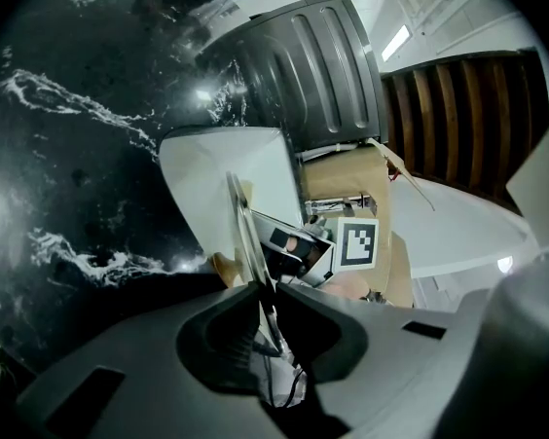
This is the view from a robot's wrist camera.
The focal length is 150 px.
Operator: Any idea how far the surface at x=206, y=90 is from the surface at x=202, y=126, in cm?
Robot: 3.2 centimeters
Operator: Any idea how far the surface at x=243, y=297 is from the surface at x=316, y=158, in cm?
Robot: 57.0 centimeters
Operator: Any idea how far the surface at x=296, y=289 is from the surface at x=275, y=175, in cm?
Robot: 31.2 centimeters
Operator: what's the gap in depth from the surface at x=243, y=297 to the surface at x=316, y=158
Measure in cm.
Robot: 45.8 centimeters
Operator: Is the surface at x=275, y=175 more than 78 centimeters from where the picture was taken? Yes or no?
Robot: no
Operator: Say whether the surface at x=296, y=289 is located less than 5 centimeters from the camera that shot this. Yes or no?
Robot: no
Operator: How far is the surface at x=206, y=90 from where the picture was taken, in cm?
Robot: 7.5 centimeters
